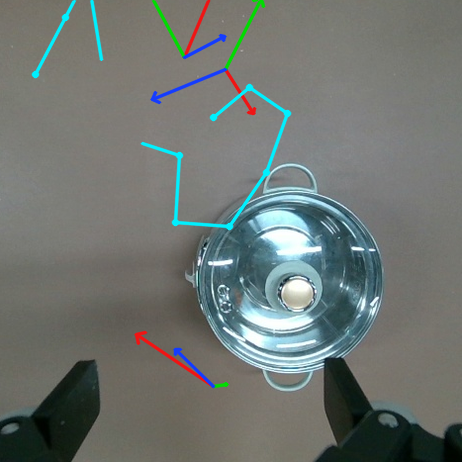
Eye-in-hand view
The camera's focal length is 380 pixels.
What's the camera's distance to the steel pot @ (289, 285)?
17.7 inches
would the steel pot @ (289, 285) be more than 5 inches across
yep
